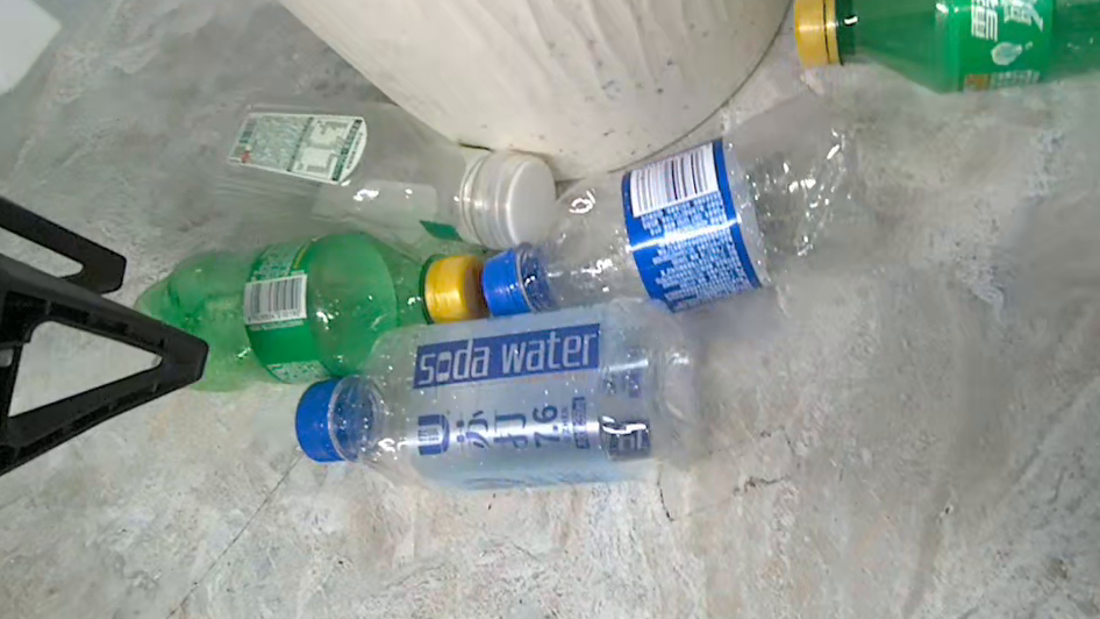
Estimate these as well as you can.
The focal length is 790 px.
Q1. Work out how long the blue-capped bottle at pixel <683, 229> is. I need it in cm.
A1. 16.0cm

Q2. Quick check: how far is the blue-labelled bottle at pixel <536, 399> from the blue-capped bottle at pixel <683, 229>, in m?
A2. 0.077m

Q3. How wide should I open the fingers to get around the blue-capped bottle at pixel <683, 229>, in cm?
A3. 5.3cm

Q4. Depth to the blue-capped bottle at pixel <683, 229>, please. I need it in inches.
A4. 11.2in

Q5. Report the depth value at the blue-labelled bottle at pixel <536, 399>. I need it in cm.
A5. 27.4cm

